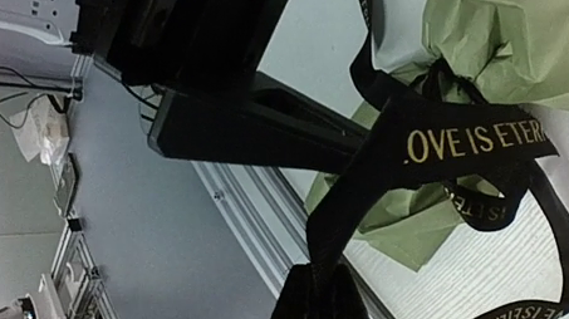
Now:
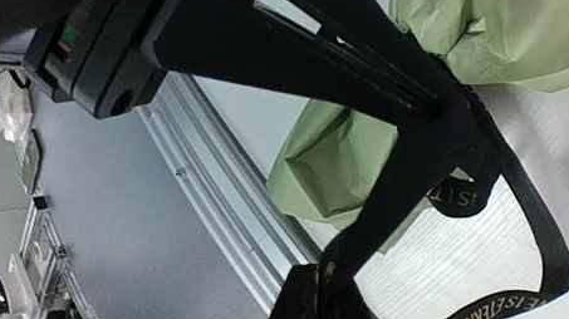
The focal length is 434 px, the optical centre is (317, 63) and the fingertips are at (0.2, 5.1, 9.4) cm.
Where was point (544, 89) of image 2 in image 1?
[568, 108]
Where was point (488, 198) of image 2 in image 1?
[516, 212]
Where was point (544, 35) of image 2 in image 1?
[565, 56]
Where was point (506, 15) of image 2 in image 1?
[530, 39]
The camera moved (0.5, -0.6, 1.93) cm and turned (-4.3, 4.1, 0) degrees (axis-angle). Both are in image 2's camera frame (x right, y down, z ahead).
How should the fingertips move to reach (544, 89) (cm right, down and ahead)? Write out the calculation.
Match in image 1: (568, 108)
Lens distortion: too large to triangulate
Depth ≈ 23.5 cm
Right of the camera ≈ 13.6 cm
Down from the camera ≈ 1.6 cm
From the fingertips = (right, down, depth) − fingertips = (13.6, 1.6, 23.5) − (0.2, 5.1, 9.4) = (13.4, -3.5, 14.1) cm
Between the fingers? no
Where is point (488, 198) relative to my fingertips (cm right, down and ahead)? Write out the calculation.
Match in image 1: (516, 212)
Lens distortion: too large to triangulate
Depth ≈ 23.3 cm
Right of the camera ≈ 10.0 cm
Down from the camera ≈ 7.9 cm
From the fingertips = (right, down, depth) − fingertips = (10.0, 7.9, 23.3) − (0.2, 5.1, 9.4) = (9.8, 2.8, 13.9) cm
Between the fingers? no
